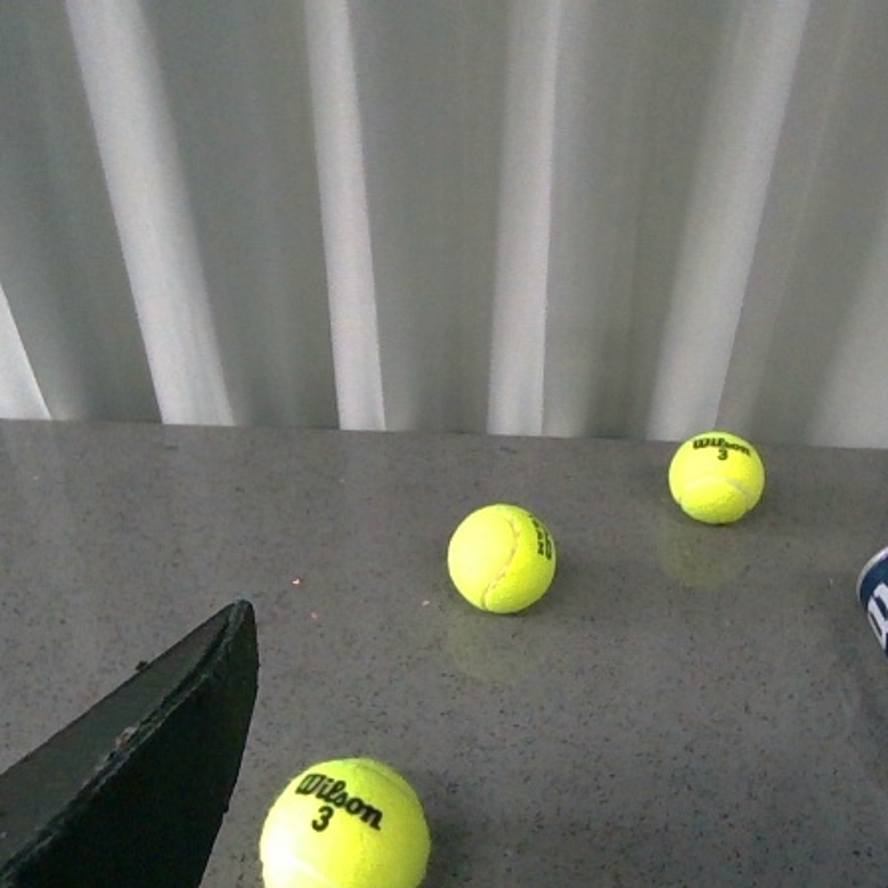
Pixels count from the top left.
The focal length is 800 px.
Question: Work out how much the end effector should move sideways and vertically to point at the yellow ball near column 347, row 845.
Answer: left by 6.8 centimetres and down by 20.5 centimetres

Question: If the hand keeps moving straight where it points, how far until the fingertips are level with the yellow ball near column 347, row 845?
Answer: roughly 11.2 centimetres

